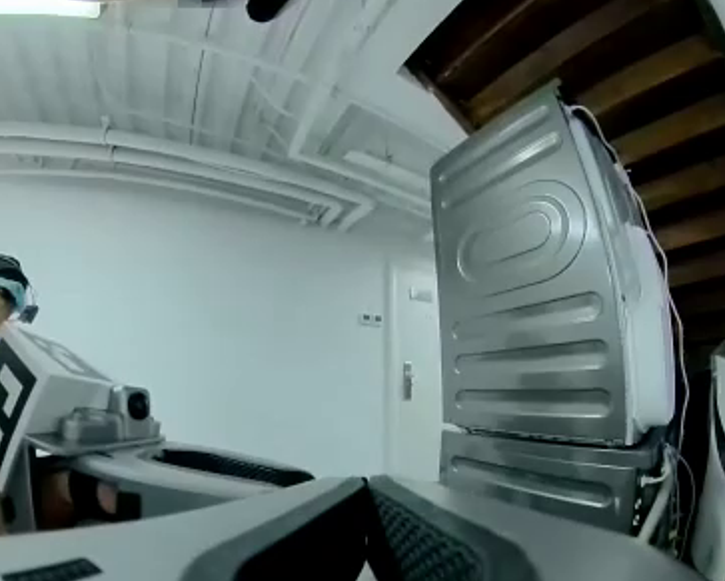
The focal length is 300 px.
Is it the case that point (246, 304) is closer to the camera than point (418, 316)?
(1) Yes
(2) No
(1) Yes
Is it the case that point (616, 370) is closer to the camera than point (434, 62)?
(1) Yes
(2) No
(1) Yes
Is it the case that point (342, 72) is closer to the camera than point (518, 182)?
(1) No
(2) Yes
(1) No
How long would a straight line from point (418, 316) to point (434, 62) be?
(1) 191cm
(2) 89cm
(1) 191cm
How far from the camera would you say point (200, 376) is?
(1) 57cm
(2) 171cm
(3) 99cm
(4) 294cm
(2) 171cm
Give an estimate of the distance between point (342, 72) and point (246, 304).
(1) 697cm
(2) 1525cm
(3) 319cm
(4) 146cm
(4) 146cm
